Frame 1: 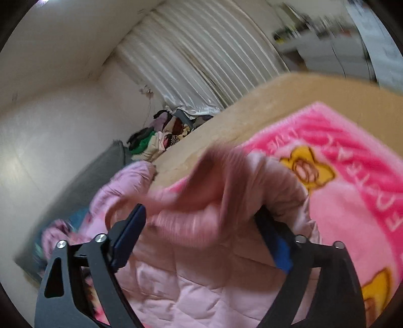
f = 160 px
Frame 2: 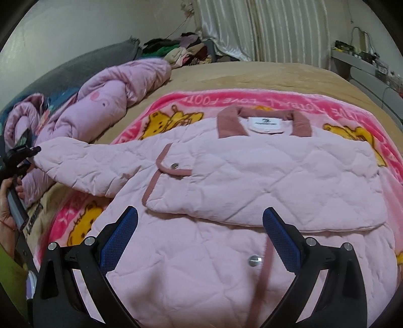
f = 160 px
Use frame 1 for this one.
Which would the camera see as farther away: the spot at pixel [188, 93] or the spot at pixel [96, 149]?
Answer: spot at pixel [188, 93]
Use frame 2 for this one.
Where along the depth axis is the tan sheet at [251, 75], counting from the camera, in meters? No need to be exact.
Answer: 0.8
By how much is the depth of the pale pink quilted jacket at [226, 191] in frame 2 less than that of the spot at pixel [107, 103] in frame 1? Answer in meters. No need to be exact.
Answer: 2.2
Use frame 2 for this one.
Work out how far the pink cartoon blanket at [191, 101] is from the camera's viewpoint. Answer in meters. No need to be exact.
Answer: 0.6
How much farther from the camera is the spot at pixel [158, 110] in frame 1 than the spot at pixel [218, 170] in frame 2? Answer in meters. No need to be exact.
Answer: 2.4
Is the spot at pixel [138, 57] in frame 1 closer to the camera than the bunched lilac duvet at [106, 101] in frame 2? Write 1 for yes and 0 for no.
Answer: 0
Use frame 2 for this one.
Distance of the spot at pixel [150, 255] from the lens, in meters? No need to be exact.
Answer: 0.2
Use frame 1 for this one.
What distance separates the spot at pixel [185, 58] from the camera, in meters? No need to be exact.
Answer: 2.0
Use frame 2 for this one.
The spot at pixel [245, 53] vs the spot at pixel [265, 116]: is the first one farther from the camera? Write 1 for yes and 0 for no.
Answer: 1
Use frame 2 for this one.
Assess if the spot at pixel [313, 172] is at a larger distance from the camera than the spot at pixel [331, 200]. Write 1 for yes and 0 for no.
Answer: 1
